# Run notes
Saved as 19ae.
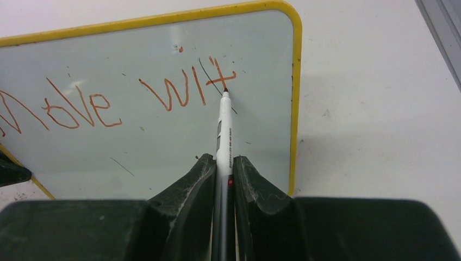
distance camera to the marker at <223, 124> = 0.149 meters.
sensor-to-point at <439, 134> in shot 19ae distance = 0.300 meters.
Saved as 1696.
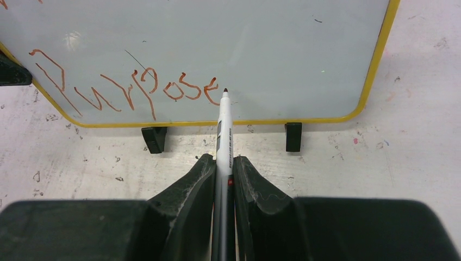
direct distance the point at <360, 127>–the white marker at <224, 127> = 0.143 meters.
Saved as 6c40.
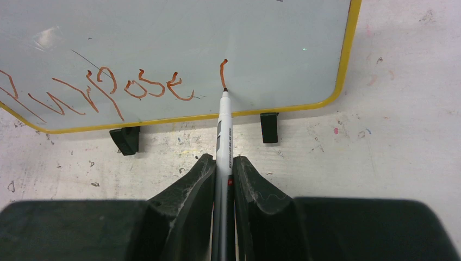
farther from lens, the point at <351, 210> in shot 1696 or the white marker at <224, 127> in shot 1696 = The white marker at <224, 127> in shot 1696.
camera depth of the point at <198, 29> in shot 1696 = 0.165 meters.
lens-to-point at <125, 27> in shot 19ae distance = 0.160 meters.
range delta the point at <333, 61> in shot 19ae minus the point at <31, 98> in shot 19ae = 0.166 meters.
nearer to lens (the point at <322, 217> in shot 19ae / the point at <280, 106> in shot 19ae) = The point at <322, 217> in shot 19ae.
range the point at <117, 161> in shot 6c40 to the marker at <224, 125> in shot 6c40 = 0.160 meters.
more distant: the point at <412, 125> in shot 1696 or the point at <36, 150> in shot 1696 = The point at <36, 150> in shot 1696.
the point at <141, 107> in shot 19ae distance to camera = 0.199 meters.
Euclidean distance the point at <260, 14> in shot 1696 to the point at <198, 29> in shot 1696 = 0.044 meters.
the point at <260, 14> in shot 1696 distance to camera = 0.150 meters.
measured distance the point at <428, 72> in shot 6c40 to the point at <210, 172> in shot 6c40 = 0.203 meters.
